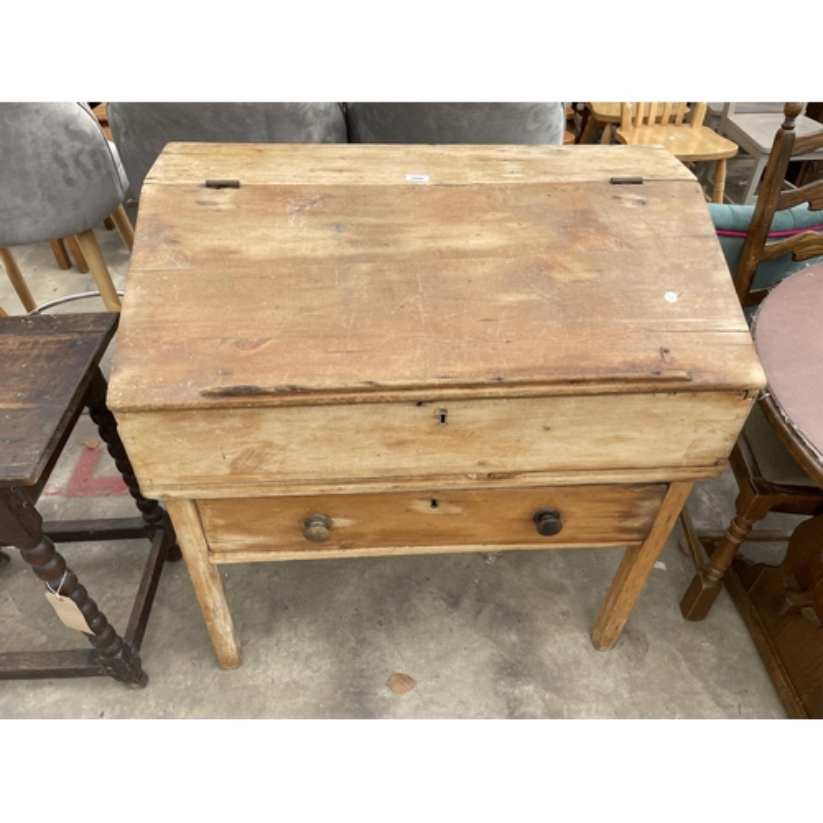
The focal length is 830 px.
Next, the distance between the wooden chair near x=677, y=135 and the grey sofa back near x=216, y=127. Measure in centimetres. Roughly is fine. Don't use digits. One hundred seventy-eight centimetres.
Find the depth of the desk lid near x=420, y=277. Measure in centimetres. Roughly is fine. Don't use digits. One hundred twenty-one centimetres.
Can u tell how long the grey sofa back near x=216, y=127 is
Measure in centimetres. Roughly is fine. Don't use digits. Forty-seven centimetres.
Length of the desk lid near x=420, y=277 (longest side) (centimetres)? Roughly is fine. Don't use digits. Eighty-seven centimetres.
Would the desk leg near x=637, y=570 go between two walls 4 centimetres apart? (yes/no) No.
